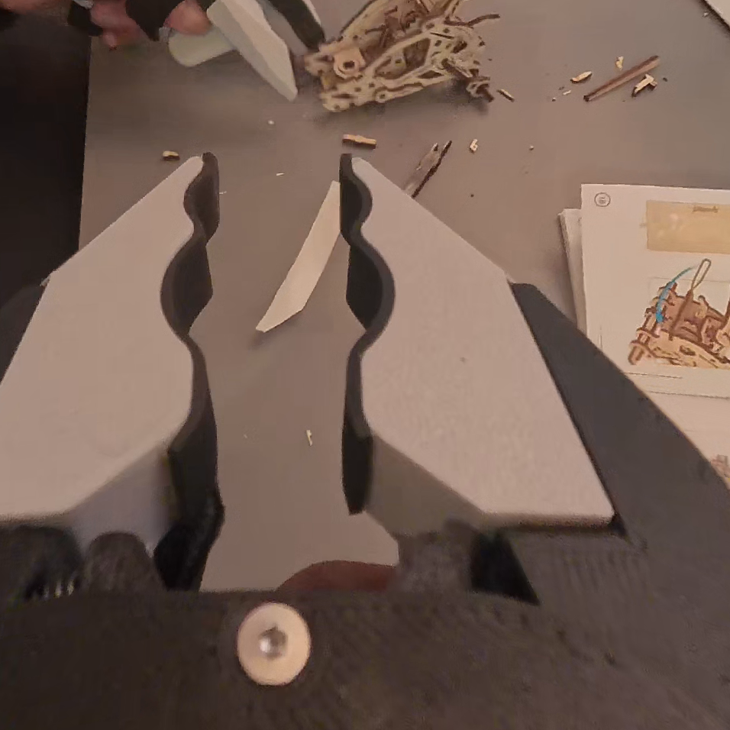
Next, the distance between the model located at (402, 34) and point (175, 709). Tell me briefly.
The distance of the model located at (402, 34) from point (175, 709) is about 0.330 metres.
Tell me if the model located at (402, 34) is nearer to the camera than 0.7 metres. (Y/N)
Y
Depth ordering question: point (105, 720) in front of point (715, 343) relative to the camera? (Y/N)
Y
